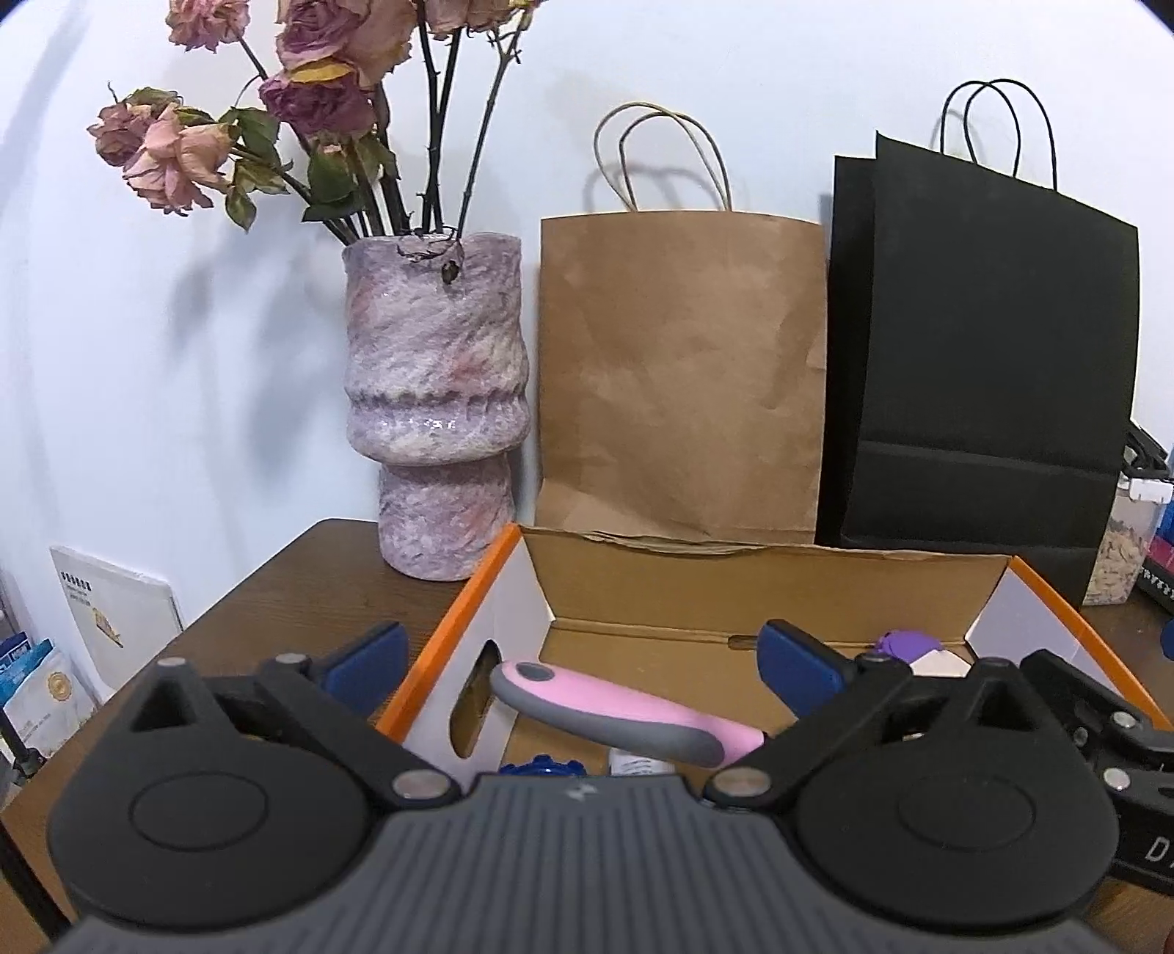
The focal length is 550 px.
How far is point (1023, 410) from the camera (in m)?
0.277
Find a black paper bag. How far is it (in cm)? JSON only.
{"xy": [984, 296], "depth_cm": 26.4}
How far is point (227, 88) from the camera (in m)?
0.361
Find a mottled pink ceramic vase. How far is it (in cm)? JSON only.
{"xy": [438, 369], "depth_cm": 31.8}
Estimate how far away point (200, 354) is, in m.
0.477
